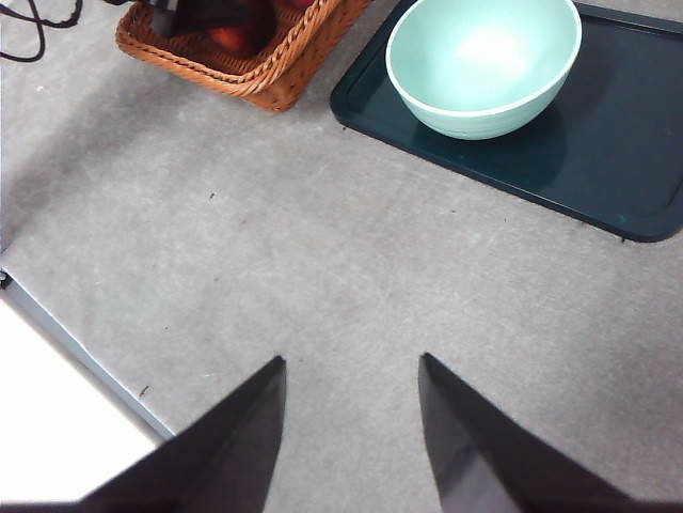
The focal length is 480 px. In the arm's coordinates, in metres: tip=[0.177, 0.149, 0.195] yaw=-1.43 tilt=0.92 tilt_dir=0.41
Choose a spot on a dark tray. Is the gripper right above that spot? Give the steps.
Dark tray: pixel (599, 159)
Spot straight below the gripper: (453, 453)
Error right in the picture ~ 0.112 m
Error up in the picture ~ 0.172 m
Picture right, in the arm's axes = (cos(yaw), sin(yaw)) = (cos(-1.43), sin(-1.43)) = (0.140, -0.990)
Picture up, in the arm's axes = (-sin(yaw), cos(yaw)) = (0.990, 0.140)
Move = error right * picture right + error up * picture up = 0.112 * (0.140, -0.990) + 0.172 * (0.990, 0.140) = (0.186, -0.087) m
Target = tip + move = (0.177, 0.149) + (0.186, -0.087) = (0.363, 0.062) m
Length of the move = sqrt(0.186**2 + (-0.087)**2) = 0.205 m
Lined up (within 0.02 m)? 0.205 >= 0.02, so no
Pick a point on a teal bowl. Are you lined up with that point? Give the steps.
Teal bowl: pixel (477, 66)
Spot straight below the gripper: (453, 453)
Error right in the picture ~ 0.048 m
Error up in the picture ~ 0.268 m
Picture right, in the arm's axes = (cos(yaw), sin(yaw)) = (cos(-1.43), sin(-1.43)) = (0.140, -0.990)
Picture up, in the arm's axes = (-sin(yaw), cos(yaw)) = (0.990, 0.140)
Move = error right * picture right + error up * picture up = 0.048 * (0.140, -0.990) + 0.268 * (0.990, 0.140) = (0.272, -0.010) m
Target = tip + move = (0.177, 0.149) + (0.272, -0.010) = (0.449, 0.139) m
Length of the move = sqrt(0.272**2 + (-0.010)**2) = 0.272 m
Lined up (within 0.02 m)? 0.272 >= 0.02, so no
